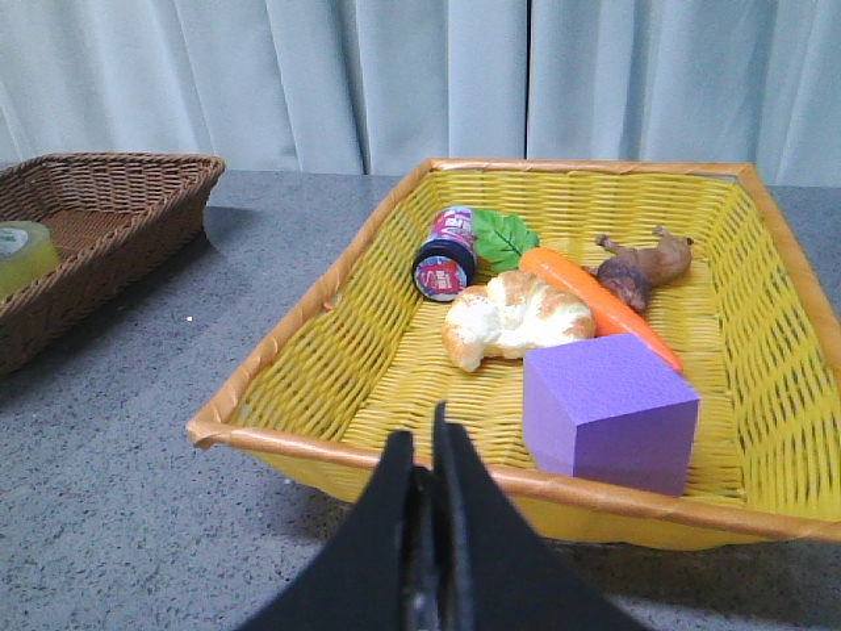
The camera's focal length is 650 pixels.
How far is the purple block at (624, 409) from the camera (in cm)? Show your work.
Actual size ≈ 8.0 cm
Endpoints: (524, 390), (695, 423)
Size in pixels = √((695 − 524)² + (423 − 390)²) = 174 px
Depth = focal length × actual size / size in pixels = 650 × 8.0 / 174 = 29.9 cm
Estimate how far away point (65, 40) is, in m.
0.813
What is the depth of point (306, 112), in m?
0.767
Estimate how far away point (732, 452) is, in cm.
34.7
